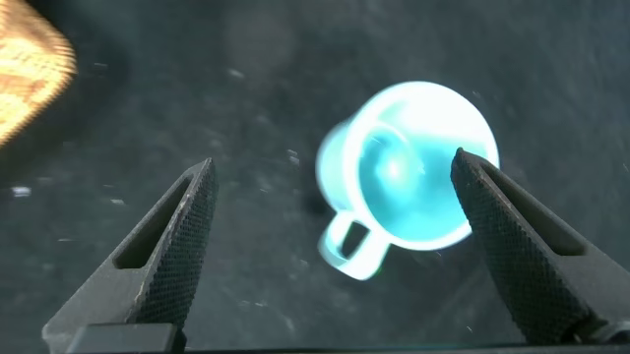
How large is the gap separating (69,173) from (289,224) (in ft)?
0.501

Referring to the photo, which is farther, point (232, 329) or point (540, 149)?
point (540, 149)

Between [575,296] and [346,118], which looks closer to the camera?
[575,296]

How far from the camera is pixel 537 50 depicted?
28.0cm

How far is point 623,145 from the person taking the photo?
0.292 meters

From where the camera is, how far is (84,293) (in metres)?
0.069

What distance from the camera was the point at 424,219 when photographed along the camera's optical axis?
170 mm

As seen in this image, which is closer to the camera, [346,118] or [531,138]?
[346,118]

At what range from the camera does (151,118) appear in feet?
0.726

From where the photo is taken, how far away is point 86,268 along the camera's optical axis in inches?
8.25

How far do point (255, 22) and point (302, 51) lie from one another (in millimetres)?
42

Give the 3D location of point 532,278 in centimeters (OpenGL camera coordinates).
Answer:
(5.5, -2.6, -7.8)

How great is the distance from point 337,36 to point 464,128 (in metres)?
0.134

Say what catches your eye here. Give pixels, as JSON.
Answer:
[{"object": "mug", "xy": [409, 177]}]

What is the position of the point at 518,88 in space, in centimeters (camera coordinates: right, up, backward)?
(18.4, 7.7, -27.7)

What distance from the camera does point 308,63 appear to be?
0.805 feet

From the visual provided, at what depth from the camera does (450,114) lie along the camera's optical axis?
166mm

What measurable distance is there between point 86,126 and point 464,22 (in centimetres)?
30.8
